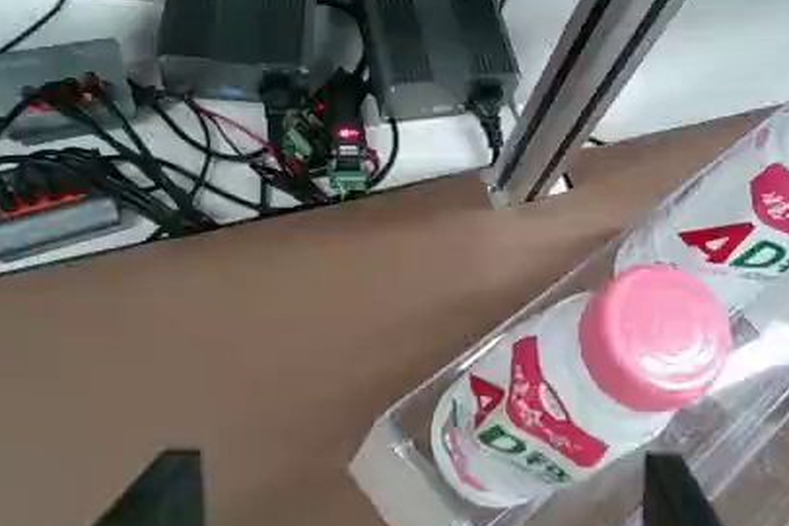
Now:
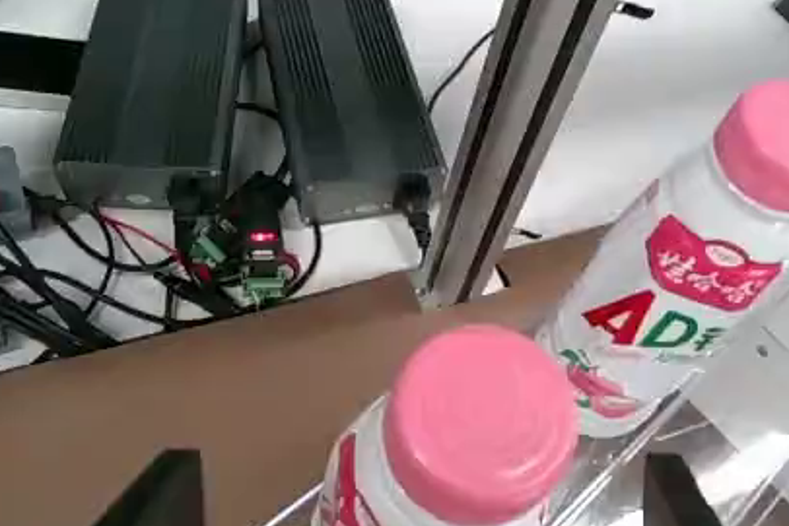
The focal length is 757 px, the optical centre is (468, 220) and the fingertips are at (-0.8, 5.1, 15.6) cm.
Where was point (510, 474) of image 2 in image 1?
[678, 377]
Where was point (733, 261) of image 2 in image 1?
out of view
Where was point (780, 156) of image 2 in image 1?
out of view
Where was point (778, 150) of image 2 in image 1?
out of view
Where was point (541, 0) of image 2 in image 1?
out of view
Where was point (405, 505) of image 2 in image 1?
[592, 393]
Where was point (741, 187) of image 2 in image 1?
out of view
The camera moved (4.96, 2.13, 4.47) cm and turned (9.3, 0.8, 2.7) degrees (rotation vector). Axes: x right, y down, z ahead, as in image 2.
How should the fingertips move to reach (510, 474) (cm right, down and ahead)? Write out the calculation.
Match in image 1: (678, 377)
Lens distortion: small
Corrected for the turn = (678, 377) rotated by (-9.3, -0.8, -2.7) degrees = (687, 499)
Shift in x = 687 - 510 = 177 px
Pixels from centre = 687 - 468 = 219 px
Depth = (focal length * move right - pixels from centre * move ahead) / shift = (757 * 4.96 - 219 * 4.47) / 177 = (3754.72 - 978.93) / 177 = 2775.79 / 177 = 15.7 cm
Right of the camera = (x - centre x) * depth / focal length = (510 - 468) * 15.7 / 757 = 0.9 cm
Down from the camera = (y - centre y) * depth / focal length = (474 - 220) * 15.7 / 757 = 5.3 cm
Offset = (right, down, depth) - fingertips = (0.9, 5.3, 15.7) - (-0.8, 5.1, 15.6) = (1.7, 0.2, 0.1) cm
Between the fingers? yes
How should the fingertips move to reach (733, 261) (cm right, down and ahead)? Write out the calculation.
Match in image 1: out of view, so can't triangulate
Estimated depth ≈ 24.4 cm
Right of the camera = (x - centre x) * depth / focal length = (733 - 468) * 24.4 / 757 = 8.5 cm
Down from the camera = (y - centre y) * depth / focal length = (261 - 220) * 24.4 / 757 = 1.3 cm
Offset = (right, down, depth) - fingertips = (8.5, 1.3, 24.4) - (-0.8, 5.1, 15.6) = (9.3, -3.8, 8.8) cm
Between the fingers? no
